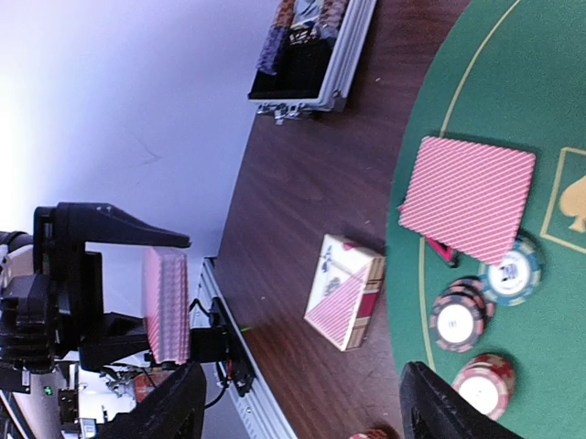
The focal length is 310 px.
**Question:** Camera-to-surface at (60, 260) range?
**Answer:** Approx. 14.8 centimeters.

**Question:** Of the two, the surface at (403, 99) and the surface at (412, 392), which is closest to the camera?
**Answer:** The surface at (412, 392).

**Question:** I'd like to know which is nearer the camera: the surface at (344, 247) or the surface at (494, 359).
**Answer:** The surface at (494, 359).

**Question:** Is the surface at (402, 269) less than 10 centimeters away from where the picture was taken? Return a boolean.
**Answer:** False

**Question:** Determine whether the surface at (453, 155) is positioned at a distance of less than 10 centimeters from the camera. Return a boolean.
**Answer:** False

